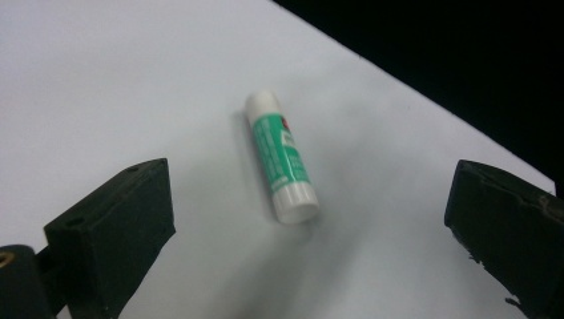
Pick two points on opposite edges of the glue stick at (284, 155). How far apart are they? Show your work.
Actual span ≈ 2.6 cm
Edge pixels: (259, 163), (299, 151)
Span in the image = √((299 − 259)² + (163 − 151)²) = 42 px
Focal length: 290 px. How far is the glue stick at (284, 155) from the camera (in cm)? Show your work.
Depth = focal length × actual span / span in the image = 290 × 2.6 / 42 = 18.0 cm
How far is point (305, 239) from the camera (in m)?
0.171
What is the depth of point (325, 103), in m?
0.266
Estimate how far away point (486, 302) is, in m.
0.181
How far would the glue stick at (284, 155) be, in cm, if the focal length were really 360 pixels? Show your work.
Depth = focal length × actual span / span in the image = 360 × 2.6 / 42 = 22.3 cm
